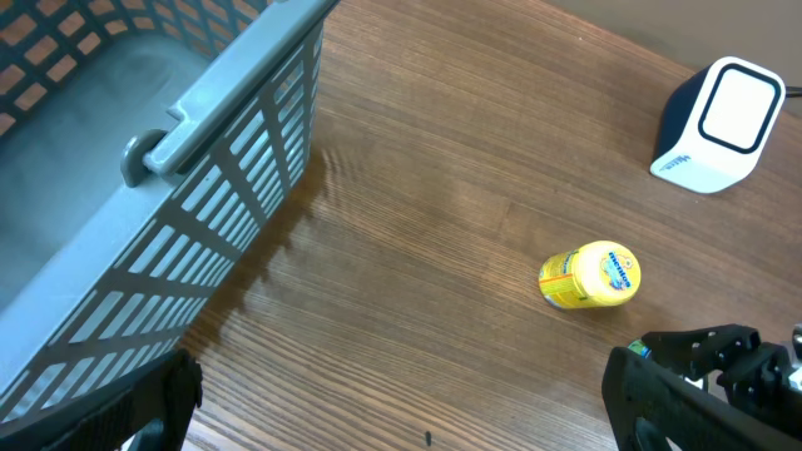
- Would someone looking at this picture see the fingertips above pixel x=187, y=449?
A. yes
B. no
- A
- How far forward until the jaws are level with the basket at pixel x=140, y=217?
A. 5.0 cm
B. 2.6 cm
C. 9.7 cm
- A
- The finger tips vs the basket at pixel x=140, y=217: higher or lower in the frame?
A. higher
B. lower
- B
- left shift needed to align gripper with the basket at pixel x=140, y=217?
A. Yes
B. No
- A
